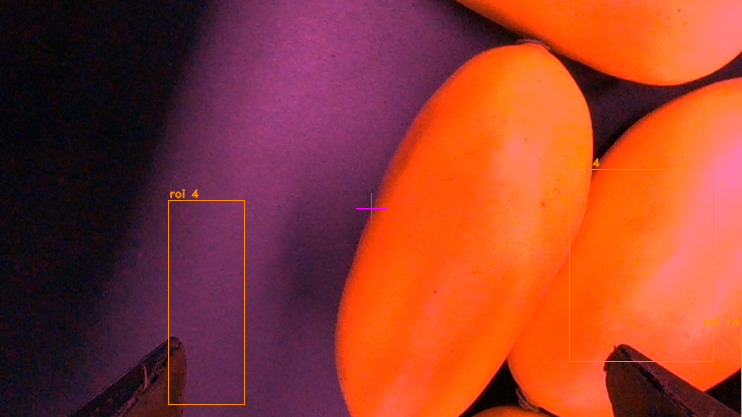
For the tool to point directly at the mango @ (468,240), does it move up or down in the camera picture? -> up
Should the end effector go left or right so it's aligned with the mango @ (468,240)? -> right
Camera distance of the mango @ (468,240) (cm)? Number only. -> 12.1
